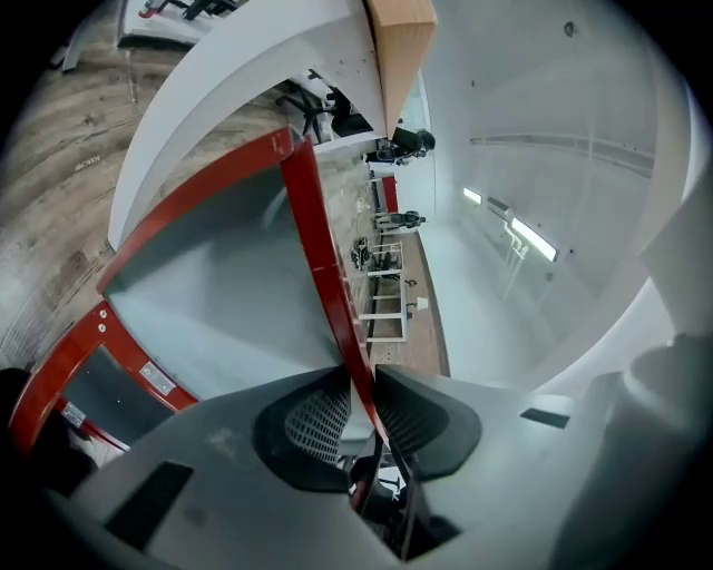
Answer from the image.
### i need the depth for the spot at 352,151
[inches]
113.1 inches from the camera.

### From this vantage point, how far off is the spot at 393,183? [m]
Its depth is about 4.755 metres.

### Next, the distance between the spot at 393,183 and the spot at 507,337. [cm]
Around 500.5 centimetres.

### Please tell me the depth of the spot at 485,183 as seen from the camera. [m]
It's about 3.745 metres away.

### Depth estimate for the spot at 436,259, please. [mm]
I'd say 4346 millimetres.

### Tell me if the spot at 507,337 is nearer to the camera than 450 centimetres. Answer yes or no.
yes

